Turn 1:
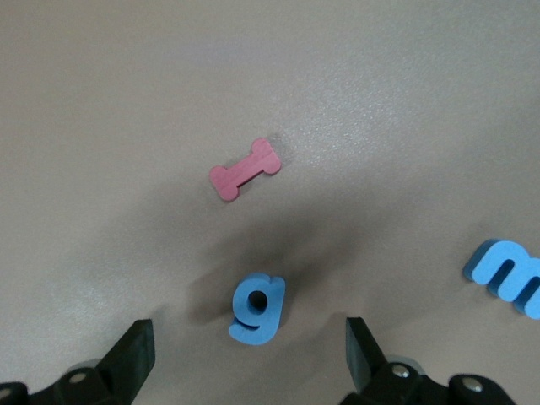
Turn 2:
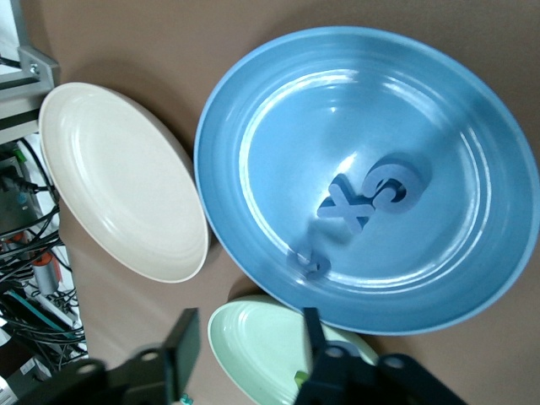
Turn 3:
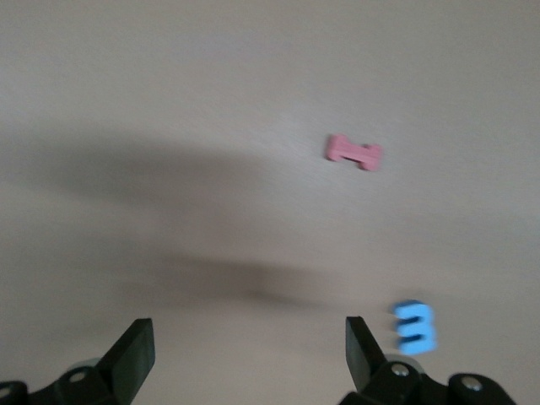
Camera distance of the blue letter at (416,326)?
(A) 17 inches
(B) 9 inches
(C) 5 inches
(B) 9 inches
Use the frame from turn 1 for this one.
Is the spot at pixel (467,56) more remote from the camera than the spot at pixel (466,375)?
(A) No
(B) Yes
(B) Yes
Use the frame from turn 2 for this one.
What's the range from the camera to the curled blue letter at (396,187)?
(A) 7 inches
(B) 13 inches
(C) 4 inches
(A) 7 inches
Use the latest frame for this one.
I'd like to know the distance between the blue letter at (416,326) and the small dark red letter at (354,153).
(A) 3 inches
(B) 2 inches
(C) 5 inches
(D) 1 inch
(C) 5 inches
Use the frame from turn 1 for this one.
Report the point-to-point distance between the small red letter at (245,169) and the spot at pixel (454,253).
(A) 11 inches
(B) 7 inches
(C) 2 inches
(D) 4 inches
(D) 4 inches
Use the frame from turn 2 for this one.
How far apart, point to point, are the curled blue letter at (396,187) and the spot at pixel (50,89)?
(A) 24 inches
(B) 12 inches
(B) 12 inches
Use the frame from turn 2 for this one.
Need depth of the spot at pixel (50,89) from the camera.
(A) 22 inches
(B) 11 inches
(B) 11 inches
